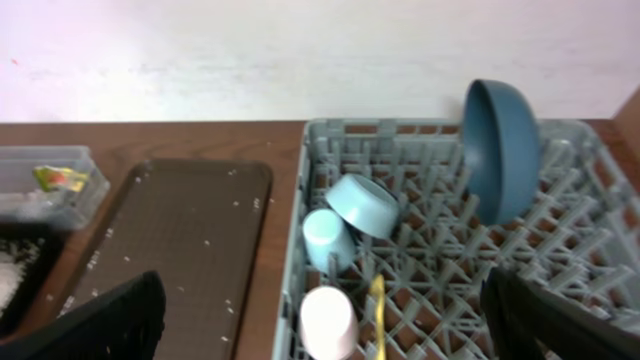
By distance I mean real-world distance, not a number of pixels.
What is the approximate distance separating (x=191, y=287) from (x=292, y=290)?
18.7cm

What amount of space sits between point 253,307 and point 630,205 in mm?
568

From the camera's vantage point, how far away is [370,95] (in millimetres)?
674

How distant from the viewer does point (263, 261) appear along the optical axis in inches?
21.19

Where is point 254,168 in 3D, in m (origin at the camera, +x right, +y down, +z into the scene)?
(-0.126, -0.020, 0.657)

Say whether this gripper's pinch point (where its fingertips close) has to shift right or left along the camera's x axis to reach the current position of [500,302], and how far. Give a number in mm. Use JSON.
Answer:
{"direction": "right", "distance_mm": 50}

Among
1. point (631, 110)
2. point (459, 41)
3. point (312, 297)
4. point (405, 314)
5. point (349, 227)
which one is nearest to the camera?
point (312, 297)

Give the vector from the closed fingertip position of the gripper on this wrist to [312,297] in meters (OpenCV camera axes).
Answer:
(-0.005, 0.101, 0.276)

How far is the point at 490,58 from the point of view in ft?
1.947

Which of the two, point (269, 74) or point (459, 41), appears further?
point (269, 74)

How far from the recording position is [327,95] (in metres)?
0.681

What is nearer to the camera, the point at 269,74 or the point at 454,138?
the point at 454,138

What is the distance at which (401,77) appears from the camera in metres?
0.635

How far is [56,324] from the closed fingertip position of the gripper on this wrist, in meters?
0.060

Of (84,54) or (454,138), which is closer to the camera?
(454,138)

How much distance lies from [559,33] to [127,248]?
32.94 inches

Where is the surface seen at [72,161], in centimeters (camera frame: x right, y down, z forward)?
(-46.3, -3.2, 61.0)

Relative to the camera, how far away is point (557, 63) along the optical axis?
23.33 inches

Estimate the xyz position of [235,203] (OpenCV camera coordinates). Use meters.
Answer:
(-0.153, 0.047, 0.611)

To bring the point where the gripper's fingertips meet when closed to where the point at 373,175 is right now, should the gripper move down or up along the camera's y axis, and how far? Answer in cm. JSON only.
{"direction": "up", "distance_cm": 4.0}

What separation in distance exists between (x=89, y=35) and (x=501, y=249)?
0.820m

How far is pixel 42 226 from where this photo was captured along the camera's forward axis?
573 millimetres

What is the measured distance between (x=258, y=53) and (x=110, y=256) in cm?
45.2

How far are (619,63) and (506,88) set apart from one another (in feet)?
1.291

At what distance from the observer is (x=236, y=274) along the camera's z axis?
525mm

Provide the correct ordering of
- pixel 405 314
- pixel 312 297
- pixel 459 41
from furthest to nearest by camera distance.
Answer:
1. pixel 459 41
2. pixel 405 314
3. pixel 312 297

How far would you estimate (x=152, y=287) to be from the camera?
0.089 m
